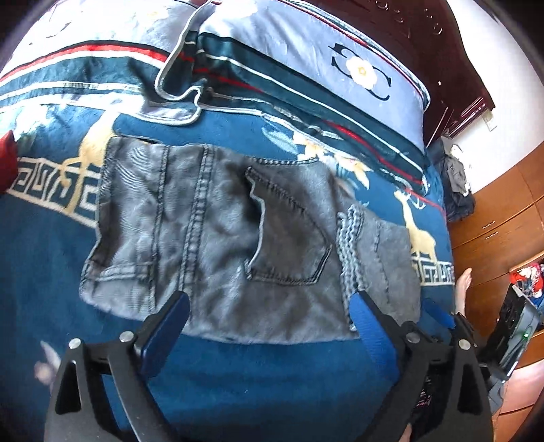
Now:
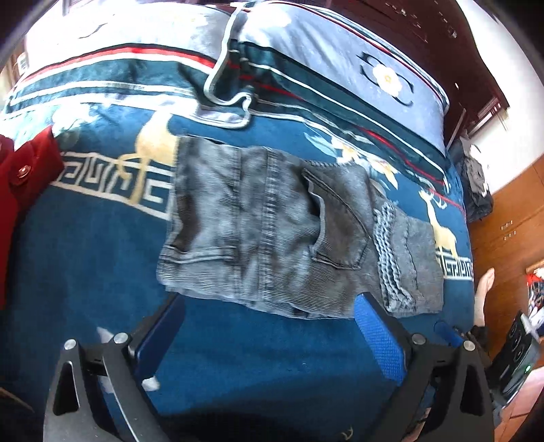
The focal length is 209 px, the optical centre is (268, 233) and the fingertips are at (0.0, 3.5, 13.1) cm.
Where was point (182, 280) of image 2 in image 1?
[100, 300]
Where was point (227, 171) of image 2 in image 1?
[152, 174]
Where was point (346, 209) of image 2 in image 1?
[302, 213]
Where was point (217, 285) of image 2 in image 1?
[132, 307]
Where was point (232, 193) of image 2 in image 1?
[155, 199]
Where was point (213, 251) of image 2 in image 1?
[129, 268]
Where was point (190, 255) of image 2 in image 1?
[108, 271]
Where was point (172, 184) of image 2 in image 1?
[98, 191]
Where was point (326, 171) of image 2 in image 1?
[281, 169]
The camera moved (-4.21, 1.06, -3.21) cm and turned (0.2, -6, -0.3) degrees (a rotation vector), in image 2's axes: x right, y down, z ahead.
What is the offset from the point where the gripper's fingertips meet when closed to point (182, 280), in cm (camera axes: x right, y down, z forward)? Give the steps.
In image 1: (100, 300)
Lens distortion: too large to triangulate
Depth by eye ≈ 15.5 cm
Right of the camera ≈ -6.9 cm
Down from the camera ≈ 3.8 cm
From the fingertips = (right, down, depth) − fingertips = (-6.9, 3.8, 15.5) − (0.0, 3.5, 13.1) = (-6.9, 0.3, 2.4) cm
Between the fingers? no
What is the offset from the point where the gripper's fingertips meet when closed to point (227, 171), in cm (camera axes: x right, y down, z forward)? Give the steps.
In image 1: (152, 174)
Lens distortion: too large to triangulate
Depth by eye ≈ 19.5 cm
Right of the camera ≈ -4.0 cm
Down from the camera ≈ -6.0 cm
From the fingertips = (right, down, depth) − fingertips = (-4.0, -6.0, 19.5) − (0.0, 3.5, 13.1) = (-4.0, -9.5, 6.4) cm
Between the fingers? no
